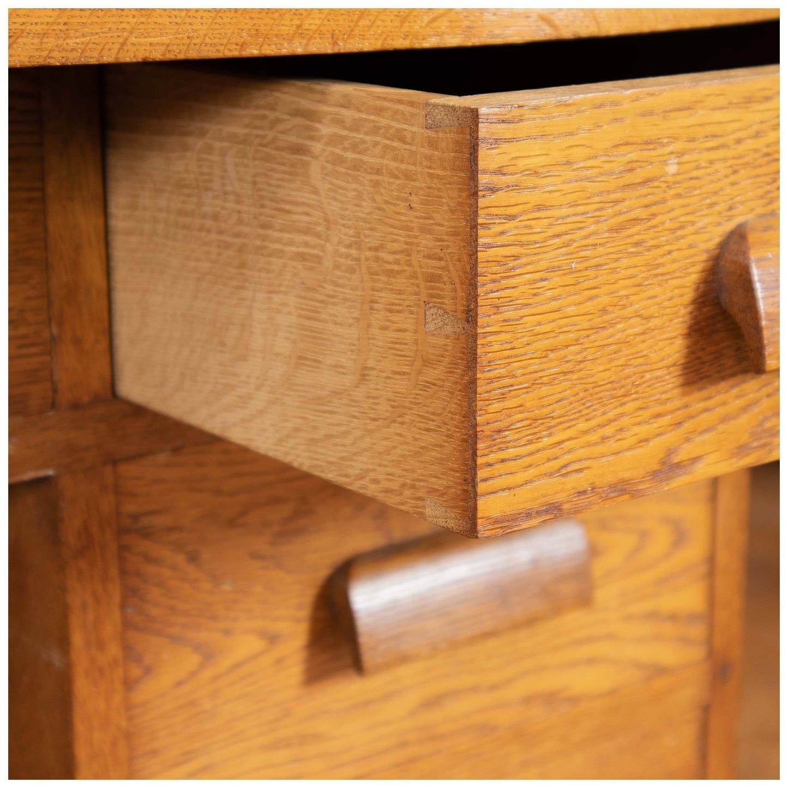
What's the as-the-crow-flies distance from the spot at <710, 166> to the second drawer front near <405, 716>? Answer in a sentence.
I'd say 15.4 in.

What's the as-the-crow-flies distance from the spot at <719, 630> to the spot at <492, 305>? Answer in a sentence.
I'd say 21.0 in.

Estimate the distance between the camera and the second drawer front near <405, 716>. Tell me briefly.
Close to 36.8 in.

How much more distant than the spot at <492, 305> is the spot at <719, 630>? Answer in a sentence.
I'd say 18.7 in.

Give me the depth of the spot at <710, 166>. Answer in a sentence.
I'd estimate 26.1 in.

